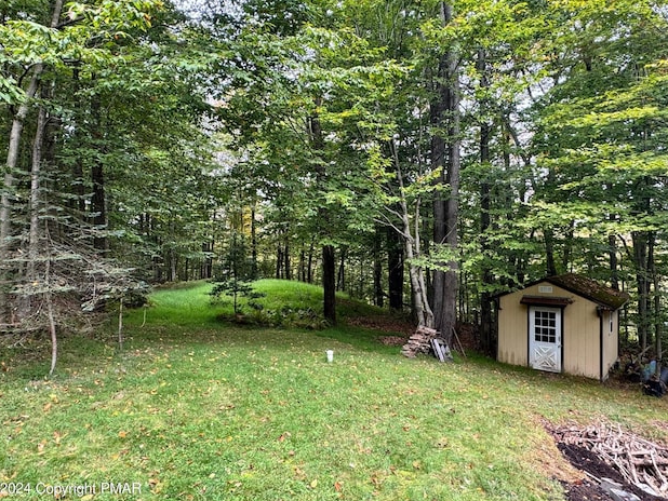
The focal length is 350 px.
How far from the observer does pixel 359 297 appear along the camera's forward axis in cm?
2235

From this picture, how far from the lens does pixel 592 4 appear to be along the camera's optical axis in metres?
7.69

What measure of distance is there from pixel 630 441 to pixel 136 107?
36.5 ft

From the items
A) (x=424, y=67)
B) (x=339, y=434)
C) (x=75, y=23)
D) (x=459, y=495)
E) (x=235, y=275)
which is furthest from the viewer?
(x=235, y=275)

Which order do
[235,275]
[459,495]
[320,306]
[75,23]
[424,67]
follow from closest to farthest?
[459,495] < [75,23] < [424,67] < [235,275] < [320,306]

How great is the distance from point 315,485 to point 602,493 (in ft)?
9.89

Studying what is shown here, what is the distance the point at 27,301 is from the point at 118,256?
3385mm

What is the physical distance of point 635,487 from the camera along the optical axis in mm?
3895

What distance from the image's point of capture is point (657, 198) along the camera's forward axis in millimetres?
8048

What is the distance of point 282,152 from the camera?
888 cm

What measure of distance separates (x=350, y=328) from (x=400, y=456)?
332 inches

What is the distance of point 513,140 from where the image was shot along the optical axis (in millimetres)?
12922

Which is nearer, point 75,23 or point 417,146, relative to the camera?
point 75,23

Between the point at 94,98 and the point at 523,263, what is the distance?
1368 centimetres

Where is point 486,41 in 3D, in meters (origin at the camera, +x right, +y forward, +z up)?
(3.39, 7.89, 4.64)

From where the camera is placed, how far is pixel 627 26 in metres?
8.43

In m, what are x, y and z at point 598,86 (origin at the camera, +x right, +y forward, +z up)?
(6.85, 9.23, 4.25)

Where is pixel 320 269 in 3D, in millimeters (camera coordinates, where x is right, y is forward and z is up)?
(-1103, 28644, -1536)

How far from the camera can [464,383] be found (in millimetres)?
6735

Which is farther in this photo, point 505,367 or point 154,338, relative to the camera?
point 505,367

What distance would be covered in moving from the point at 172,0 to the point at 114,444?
897cm

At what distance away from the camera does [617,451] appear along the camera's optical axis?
14.9ft

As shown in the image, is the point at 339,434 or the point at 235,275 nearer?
the point at 339,434
